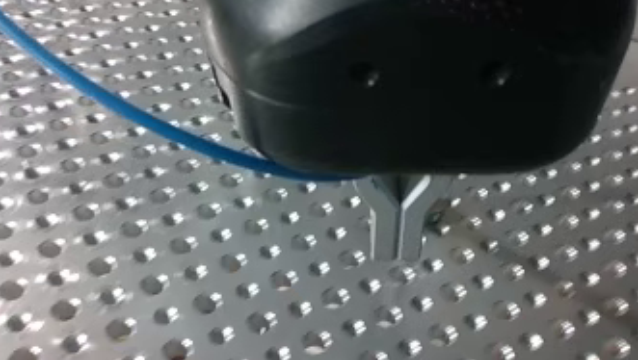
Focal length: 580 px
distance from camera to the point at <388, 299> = 21.1 cm
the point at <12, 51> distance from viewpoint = 29.9 cm
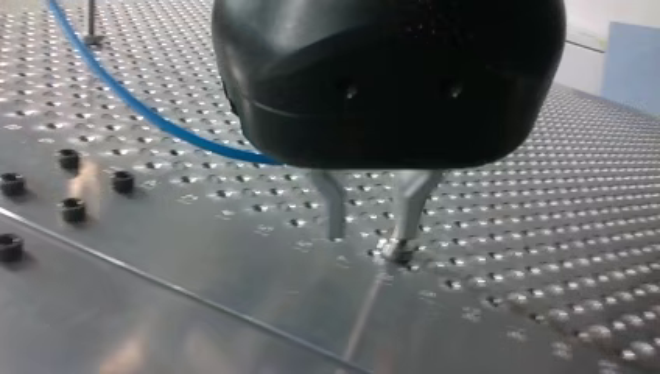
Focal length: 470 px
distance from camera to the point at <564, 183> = 37.9 cm
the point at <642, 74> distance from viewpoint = 106.2 cm
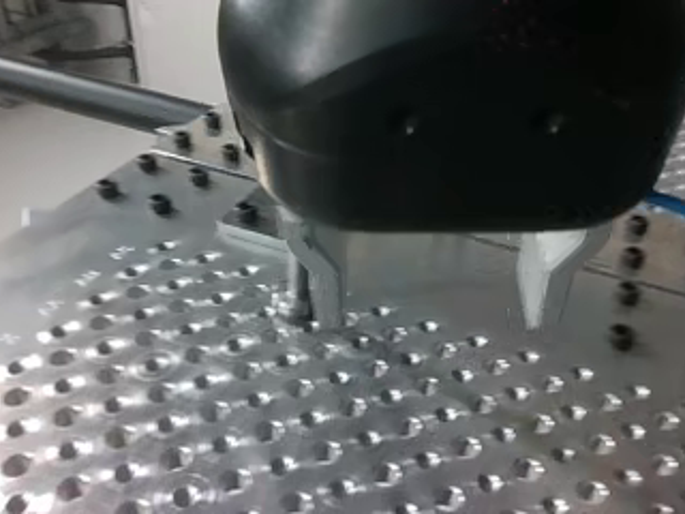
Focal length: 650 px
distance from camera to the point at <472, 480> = 19.6 cm
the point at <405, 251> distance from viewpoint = 29.5 cm
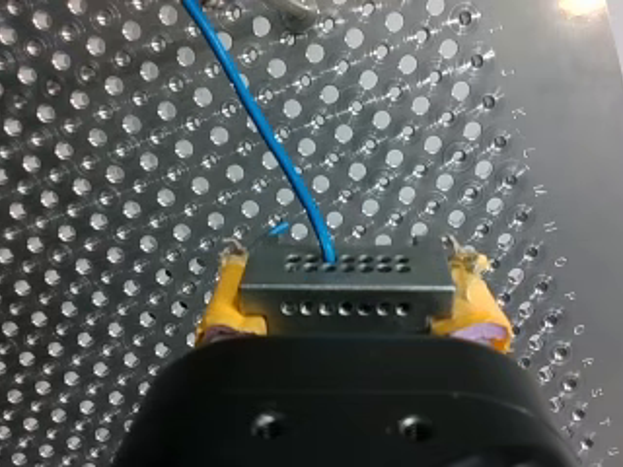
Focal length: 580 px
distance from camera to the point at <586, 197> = 28.6 cm
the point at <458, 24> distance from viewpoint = 27.1 cm
